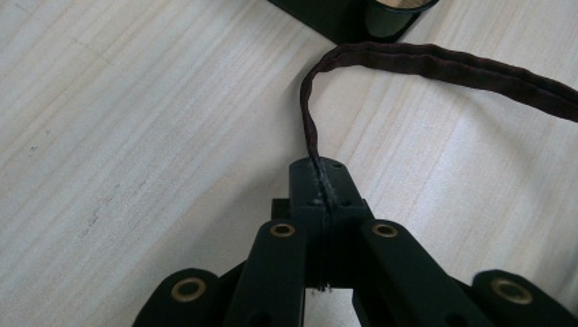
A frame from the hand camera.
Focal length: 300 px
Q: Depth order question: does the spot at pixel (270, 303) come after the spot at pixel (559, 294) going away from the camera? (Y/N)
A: N
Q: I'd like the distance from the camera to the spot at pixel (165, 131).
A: ~0.111 m
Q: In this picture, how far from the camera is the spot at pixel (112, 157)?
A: ~0.107 m
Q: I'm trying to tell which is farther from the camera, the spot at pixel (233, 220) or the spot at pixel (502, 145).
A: the spot at pixel (502, 145)
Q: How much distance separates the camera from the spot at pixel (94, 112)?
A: ~0.109 m
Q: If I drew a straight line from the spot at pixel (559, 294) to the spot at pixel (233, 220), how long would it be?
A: ~0.133 m
